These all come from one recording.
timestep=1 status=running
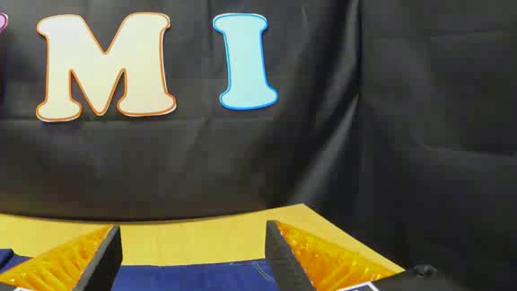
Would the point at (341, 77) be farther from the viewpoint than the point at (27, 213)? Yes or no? yes
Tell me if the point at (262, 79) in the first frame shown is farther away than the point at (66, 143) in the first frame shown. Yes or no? yes
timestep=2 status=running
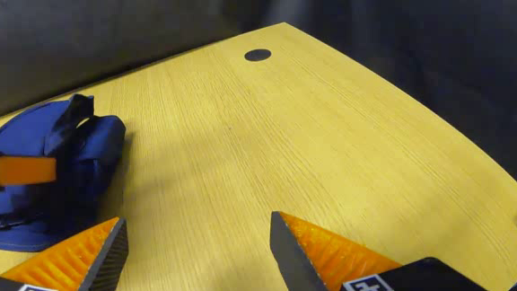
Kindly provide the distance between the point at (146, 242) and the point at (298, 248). about 215 millimetres
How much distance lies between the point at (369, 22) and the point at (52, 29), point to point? about 859 millimetres
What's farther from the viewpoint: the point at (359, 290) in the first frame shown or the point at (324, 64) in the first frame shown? the point at (324, 64) in the first frame shown
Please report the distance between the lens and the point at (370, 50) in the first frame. about 961 millimetres
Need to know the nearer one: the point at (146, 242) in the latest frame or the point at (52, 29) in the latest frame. the point at (146, 242) in the latest frame
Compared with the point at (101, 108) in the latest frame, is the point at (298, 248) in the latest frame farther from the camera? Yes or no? no
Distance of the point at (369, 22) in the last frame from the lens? about 759 millimetres
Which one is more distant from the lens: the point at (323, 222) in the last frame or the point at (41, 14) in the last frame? the point at (41, 14) in the last frame
